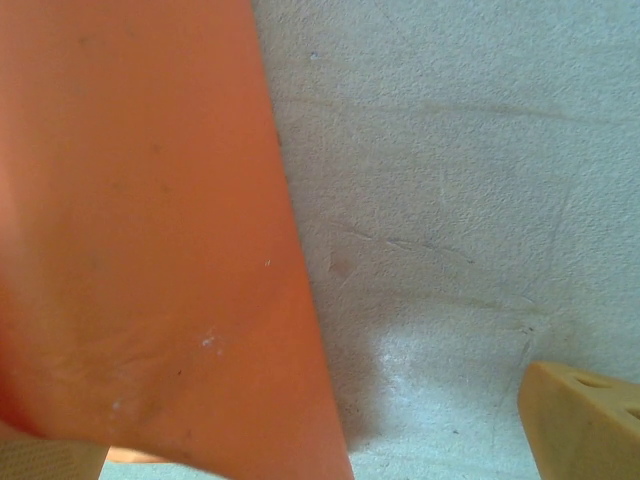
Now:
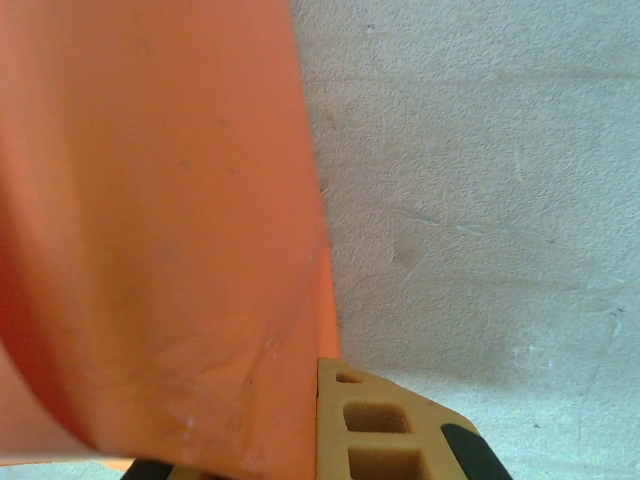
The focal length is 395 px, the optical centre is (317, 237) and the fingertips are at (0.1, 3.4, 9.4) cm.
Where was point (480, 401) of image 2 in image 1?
[405, 405]
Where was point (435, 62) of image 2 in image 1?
[370, 90]
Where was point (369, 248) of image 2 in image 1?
[308, 257]
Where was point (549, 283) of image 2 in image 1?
[468, 300]
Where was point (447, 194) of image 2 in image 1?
[379, 211]
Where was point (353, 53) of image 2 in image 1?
[298, 77]
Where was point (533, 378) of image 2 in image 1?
[453, 387]
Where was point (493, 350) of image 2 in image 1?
[418, 359]
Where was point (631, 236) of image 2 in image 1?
[541, 261]
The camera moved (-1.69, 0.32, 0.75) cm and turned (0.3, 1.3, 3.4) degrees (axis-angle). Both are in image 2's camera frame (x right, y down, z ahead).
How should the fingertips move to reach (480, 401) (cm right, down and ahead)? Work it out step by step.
Match in image 1: (405, 405)
Lens distortion: small
With the camera's turn undone = (405, 405) rotated by (-0.3, -1.3, -3.4) degrees = (406, 401)
Shift in x = 406 − 480 = -74 px
Pixels from centre = 406 − 317 = 89 px
Depth = (focal length × move right − pixels from centre × move ahead) / shift = (395 × (-1.69) − 89 × 0.75) / (-74) = (-667.55 − 66.75) / (-74) = -734.3 / (-74) = 9.9 cm
Right of the camera = (x − centre x) × depth / focal length = (480 − 317) × 9.9 / 395 = 4.1 cm
Down from the camera = (y − centre y) × depth / focal length = (401 − 237) × 9.9 / 395 = 4.1 cm
Offset = (right, down, depth) − fingertips = (4.1, 4.1, 9.9) − (0.1, 3.4, 9.4) = (4.0, 0.7, 0.5) cm
Between the fingers? maybe
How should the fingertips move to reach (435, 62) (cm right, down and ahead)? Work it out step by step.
Match in image 1: (370, 90)
Lens distortion: small
With the camera's turn undone = (370, 90) rotated by (-0.3, -1.3, -3.4) degrees = (352, 90)
Shift in x = 352 − 435 = -83 px
Pixels from centre = 352 − 317 = 35 px
Depth = (focal length × move right − pixels from centre × move ahead) / shift = (395 × (-1.69) − 35 × 0.75) / (-83) = (-667.55 − 26.25) / (-83) = -693.8 / (-83) = 8.4 cm
Right of the camera = (x − centre x) × depth / focal length = (435 − 317) × 8.4 / 395 = 2.5 cm
Down from the camera = (y − centre y) × depth / focal length = (62 − 237) × 8.4 / 395 = -3.7 cm
Offset = (right, down, depth) − fingertips = (2.5, -3.7, 8.4) − (0.1, 3.4, 9.4) = (2.4, -7.1, -1.0) cm
Between the fingers? no
